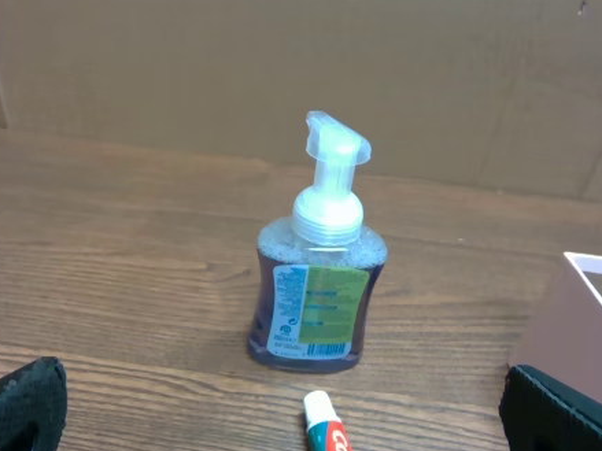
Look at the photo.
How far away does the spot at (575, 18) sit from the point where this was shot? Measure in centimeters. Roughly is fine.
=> 51 cm
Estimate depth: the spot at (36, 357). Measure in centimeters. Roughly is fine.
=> 30 cm
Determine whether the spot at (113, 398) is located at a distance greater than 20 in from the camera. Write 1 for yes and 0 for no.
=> 0
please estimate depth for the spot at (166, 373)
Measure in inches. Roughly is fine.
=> 12 in
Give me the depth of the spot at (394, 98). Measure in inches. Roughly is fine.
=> 22 in
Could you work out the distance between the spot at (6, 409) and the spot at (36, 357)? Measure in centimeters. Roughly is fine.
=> 26 cm
